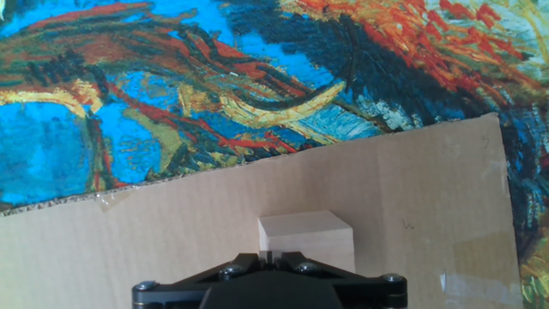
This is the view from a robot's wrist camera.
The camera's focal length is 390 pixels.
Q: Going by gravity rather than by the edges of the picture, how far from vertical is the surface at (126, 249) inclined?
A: 87 deg
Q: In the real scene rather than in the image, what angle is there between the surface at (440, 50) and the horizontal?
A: 0 deg
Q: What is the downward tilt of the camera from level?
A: 80 deg
